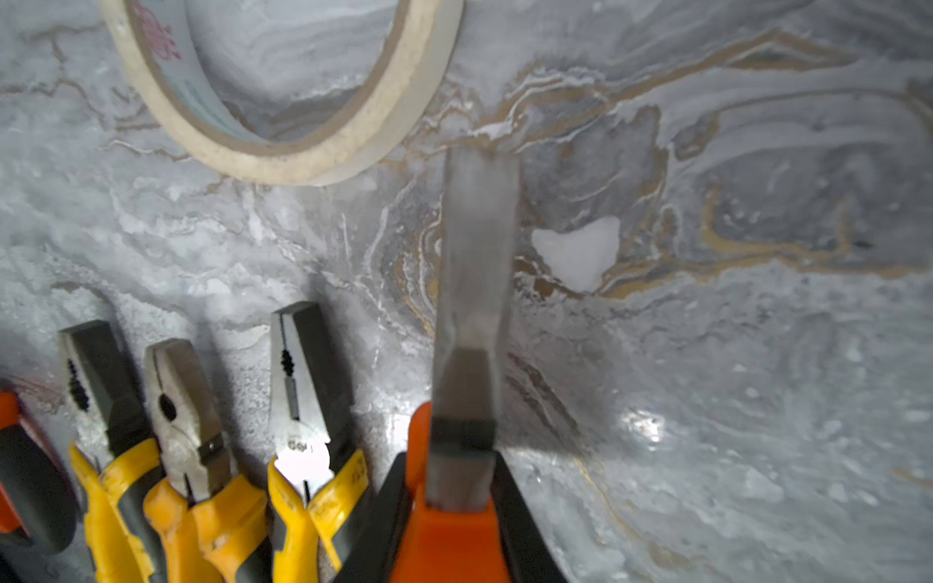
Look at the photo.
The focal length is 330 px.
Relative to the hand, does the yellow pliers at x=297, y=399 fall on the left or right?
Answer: Left, that's it.
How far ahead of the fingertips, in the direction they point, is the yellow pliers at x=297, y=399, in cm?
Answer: Close to 1.1 centimetres.
